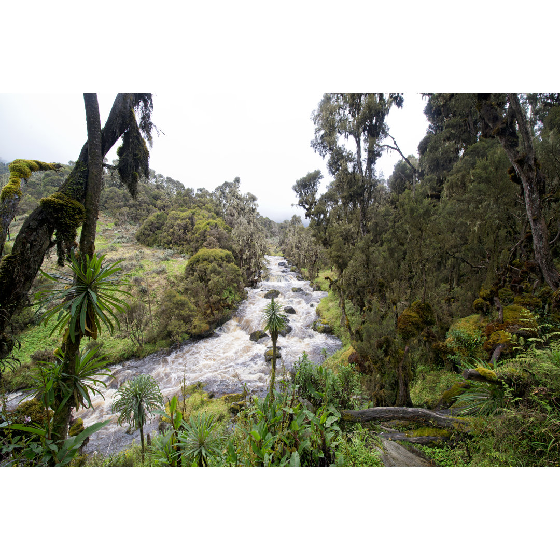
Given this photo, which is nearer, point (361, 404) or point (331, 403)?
point (331, 403)

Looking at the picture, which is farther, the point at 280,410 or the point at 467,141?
the point at 467,141

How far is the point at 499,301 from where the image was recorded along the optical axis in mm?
4277

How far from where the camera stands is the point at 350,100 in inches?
403

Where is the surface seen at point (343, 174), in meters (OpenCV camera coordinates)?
(3.29, -5.52, 10.80)

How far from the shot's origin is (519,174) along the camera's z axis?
3.96 metres

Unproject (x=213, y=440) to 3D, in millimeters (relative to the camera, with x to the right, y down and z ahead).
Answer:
(-832, 2020, 2602)

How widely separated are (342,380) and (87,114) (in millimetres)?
6263

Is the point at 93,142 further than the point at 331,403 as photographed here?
Yes

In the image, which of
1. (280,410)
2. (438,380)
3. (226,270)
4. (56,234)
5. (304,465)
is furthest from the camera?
(226,270)

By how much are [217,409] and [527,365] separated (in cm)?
620

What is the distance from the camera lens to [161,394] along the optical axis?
4176mm

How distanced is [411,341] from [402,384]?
114 centimetres

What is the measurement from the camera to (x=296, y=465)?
185 cm

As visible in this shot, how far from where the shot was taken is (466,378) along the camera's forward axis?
2215 mm

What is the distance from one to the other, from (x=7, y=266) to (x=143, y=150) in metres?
3.39

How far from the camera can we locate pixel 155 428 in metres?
5.57

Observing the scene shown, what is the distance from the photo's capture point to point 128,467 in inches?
91.4

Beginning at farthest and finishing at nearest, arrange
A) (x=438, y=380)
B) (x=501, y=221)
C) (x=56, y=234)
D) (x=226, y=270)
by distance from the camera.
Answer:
(x=226, y=270)
(x=501, y=221)
(x=438, y=380)
(x=56, y=234)

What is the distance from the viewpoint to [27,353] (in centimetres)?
480

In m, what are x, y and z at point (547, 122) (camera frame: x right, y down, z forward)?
(7.51, -4.44, 5.81)

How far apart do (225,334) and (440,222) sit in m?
9.40

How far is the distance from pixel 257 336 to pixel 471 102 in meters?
10.0
